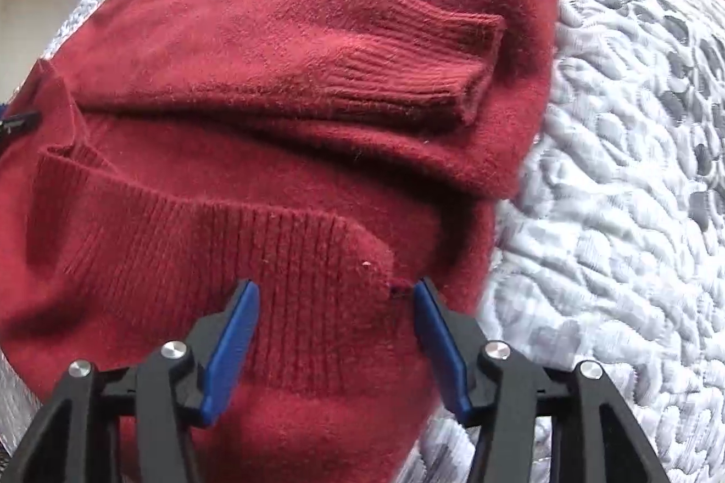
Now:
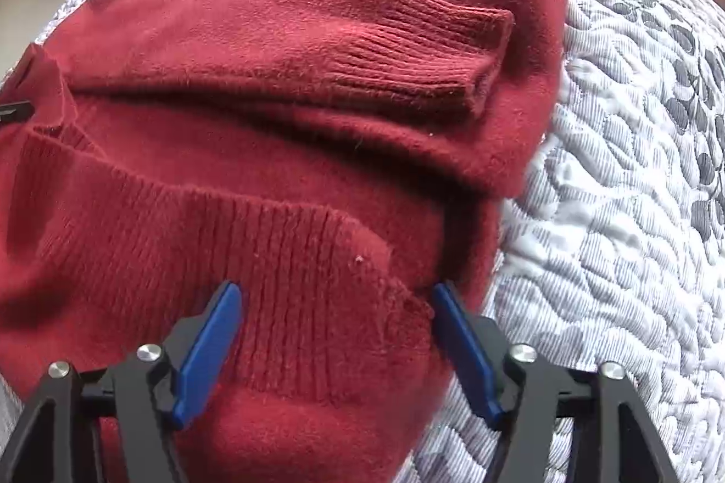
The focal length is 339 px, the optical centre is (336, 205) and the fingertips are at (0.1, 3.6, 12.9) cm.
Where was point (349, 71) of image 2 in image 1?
[347, 84]
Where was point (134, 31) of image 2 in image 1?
[139, 49]
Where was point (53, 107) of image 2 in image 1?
[64, 125]
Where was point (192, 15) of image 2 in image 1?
[194, 31]
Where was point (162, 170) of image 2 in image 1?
[174, 185]
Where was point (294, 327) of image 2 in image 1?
[305, 328]
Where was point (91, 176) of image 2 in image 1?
[107, 194]
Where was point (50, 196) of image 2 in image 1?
[66, 214]
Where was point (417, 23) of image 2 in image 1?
[411, 33]
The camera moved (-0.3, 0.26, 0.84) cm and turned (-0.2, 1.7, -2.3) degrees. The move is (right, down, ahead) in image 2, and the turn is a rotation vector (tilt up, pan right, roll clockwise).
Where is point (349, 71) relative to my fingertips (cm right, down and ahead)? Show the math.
In image 1: (347, 84)
Lens distortion: too large to triangulate
Estimated depth ≈ 13.9 cm
Right of the camera ≈ 0.6 cm
Down from the camera ≈ -5.8 cm
From the fingertips = (right, down, depth) - fingertips = (0.6, -5.8, 13.9) - (0.1, 3.6, 12.9) = (0.5, -9.4, 1.0) cm
Between the fingers? no
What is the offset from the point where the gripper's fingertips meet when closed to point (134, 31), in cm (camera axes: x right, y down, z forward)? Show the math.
In image 1: (139, 49)
Lens distortion: too large to triangulate
Estimated depth ≈ 20.8 cm
Right of the camera ≈ -16.0 cm
Down from the camera ≈ -13.8 cm
From the fingertips = (right, down, depth) - fingertips = (-16.0, -13.8, 20.8) - (0.1, 3.6, 12.9) = (-16.1, -17.4, 7.9) cm
Between the fingers? no
